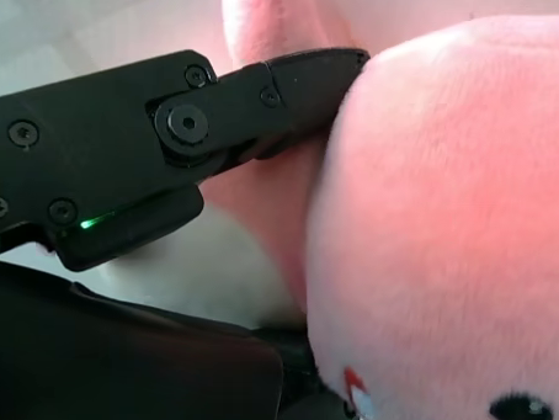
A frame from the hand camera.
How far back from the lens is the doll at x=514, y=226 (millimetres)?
About 70 millimetres
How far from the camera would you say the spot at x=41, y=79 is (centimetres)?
About 18 centimetres
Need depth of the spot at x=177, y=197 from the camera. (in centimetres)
About 9 centimetres
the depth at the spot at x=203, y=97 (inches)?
About 3 inches
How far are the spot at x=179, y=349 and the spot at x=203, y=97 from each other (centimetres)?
About 4 centimetres
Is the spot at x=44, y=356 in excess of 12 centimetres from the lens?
No
